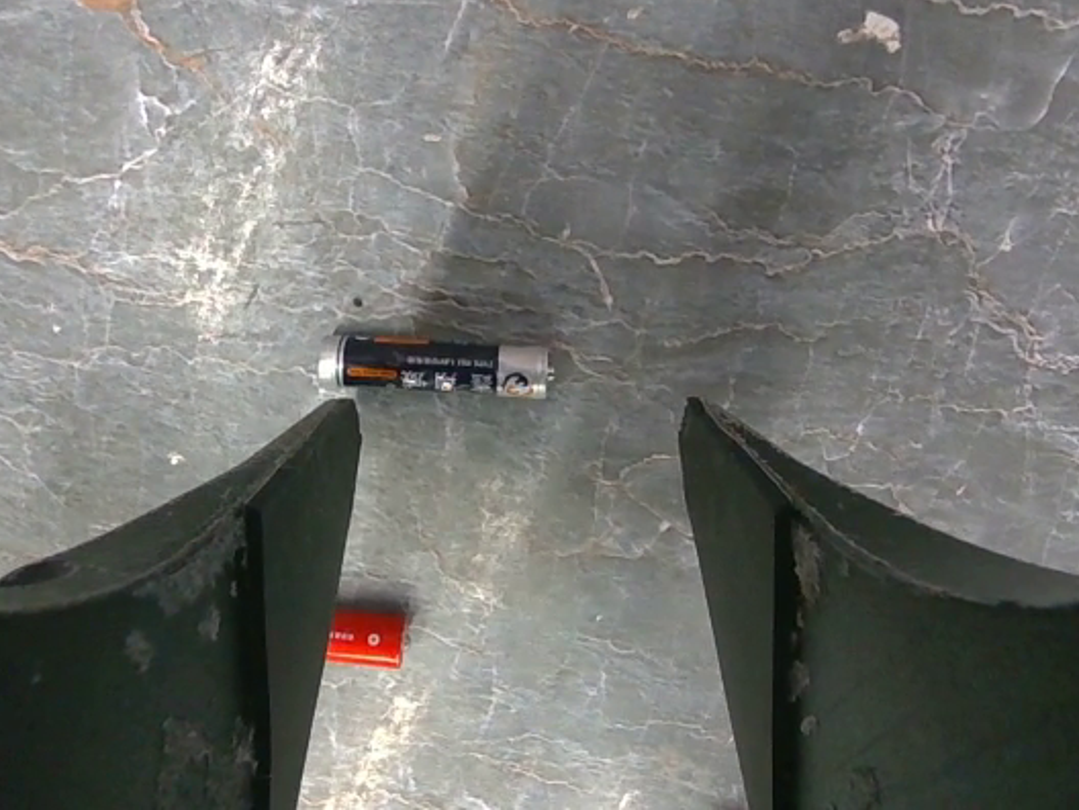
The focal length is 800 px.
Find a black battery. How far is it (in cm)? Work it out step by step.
Pixel: (356, 361)
Opposite edges: (319, 358), (552, 372)
Size in the image = sqrt((552 - 319)**2 + (372 - 358)**2) = 233 px
Actual size ~ 4.3 cm
Distance = focal length * actual size / size in the image = 800 * 4.3 / 233 = 14.8 cm
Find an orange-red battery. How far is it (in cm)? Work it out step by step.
Pixel: (364, 637)
Opposite edges: (363, 666), (369, 613)
Size in the image = sqrt((369 - 363)**2 + (666 - 613)**2) = 53 px
Actual size ~ 1.0 cm
Distance = focal length * actual size / size in the image = 800 * 1.0 / 53 = 15.1 cm
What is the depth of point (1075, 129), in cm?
14.2
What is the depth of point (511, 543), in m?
0.165
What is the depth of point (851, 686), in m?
0.074
